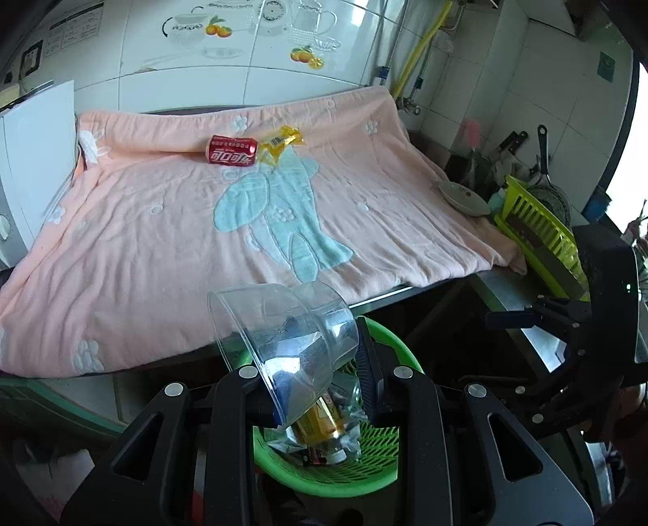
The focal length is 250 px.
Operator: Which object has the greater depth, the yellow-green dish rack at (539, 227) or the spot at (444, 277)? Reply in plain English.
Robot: Of the two, the yellow-green dish rack at (539, 227) and the spot at (444, 277), the farther is the yellow-green dish rack at (539, 227).
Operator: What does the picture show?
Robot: A black gripper holds a clear plastic cup over a green basket, in front of a kitchen counter covered by a pink blanket.
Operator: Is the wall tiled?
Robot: Yes, with white tiles.
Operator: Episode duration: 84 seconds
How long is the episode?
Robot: The episode lasts 84 seconds.
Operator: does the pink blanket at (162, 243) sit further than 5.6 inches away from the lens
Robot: Yes
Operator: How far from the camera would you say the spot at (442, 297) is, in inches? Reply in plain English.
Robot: From the lens, the spot at (442, 297) is about 22.2 inches away.
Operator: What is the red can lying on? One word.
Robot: Blanket
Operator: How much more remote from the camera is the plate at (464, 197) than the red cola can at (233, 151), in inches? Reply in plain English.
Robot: The depth gap between the red cola can at (233, 151) and the farther plate at (464, 197) is 9.1 inches.
